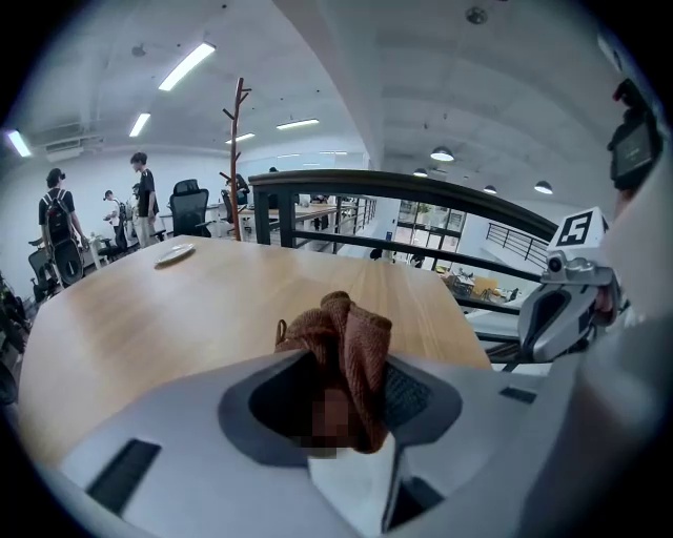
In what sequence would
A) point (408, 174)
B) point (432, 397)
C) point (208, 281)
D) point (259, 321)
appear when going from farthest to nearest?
point (408, 174) → point (208, 281) → point (259, 321) → point (432, 397)

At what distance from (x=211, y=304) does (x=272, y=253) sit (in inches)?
10.54

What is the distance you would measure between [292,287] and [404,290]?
0.24m

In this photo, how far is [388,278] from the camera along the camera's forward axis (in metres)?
0.38

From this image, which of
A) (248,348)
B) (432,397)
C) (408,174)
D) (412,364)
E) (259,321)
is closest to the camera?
(432,397)

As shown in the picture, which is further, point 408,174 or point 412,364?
point 408,174

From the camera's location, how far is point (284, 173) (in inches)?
19.52

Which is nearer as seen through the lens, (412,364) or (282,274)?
(412,364)

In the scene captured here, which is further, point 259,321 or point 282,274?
point 282,274

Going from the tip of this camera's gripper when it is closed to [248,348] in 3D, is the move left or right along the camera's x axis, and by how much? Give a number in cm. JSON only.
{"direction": "left", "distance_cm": 12.5}

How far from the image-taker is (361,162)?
404.0 centimetres

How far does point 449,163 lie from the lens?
12.877ft

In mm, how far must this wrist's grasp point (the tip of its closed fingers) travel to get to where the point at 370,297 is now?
206

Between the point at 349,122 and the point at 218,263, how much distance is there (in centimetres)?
500.1

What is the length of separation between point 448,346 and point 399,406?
0.665 feet

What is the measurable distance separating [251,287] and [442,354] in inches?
14.19

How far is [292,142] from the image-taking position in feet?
12.83

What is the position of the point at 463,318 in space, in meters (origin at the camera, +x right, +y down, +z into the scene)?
(0.244, 0.095, 0.253)

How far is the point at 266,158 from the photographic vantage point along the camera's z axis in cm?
427.5

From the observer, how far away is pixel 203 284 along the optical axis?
29.7cm

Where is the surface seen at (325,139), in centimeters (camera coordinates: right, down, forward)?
(-33.3, -373.8, 376.2)

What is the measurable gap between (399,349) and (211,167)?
21.577 feet

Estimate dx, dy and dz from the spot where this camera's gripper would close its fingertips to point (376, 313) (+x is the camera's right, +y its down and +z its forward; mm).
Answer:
(61, 23, 156)

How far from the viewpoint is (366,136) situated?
2.53 metres

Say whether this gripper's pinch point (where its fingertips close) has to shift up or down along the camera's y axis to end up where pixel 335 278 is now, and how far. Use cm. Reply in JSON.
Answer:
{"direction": "up", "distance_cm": 3.2}

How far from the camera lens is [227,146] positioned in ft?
12.63

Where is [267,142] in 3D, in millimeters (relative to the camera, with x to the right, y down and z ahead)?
(-2180, -4014, 3945)
